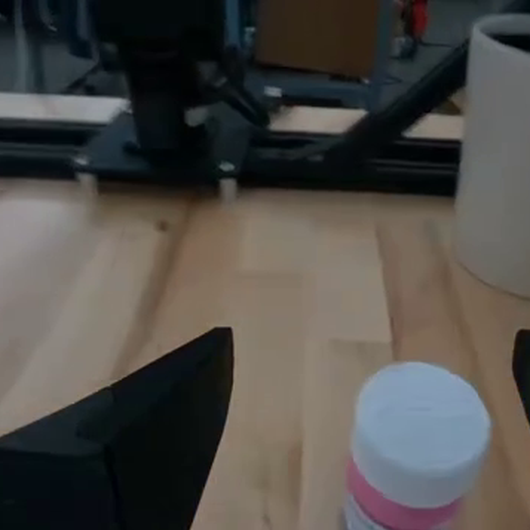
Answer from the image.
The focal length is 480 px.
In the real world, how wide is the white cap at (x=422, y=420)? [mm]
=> 36 millimeters.
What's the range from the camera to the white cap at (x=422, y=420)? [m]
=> 0.135 meters.
